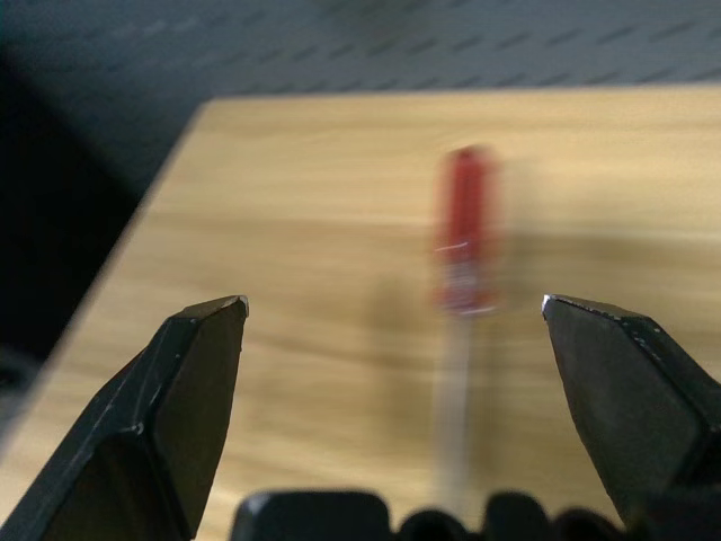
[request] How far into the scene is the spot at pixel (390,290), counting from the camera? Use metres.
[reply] About 0.207 m.
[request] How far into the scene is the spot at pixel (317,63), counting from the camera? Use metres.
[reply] About 0.312 m.
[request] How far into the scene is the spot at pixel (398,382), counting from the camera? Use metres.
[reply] About 0.182 m.
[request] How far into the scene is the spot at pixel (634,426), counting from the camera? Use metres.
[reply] About 0.072 m.
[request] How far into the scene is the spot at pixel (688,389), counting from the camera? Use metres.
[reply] About 0.063 m.
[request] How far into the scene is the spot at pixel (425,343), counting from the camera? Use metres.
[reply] About 0.188 m.
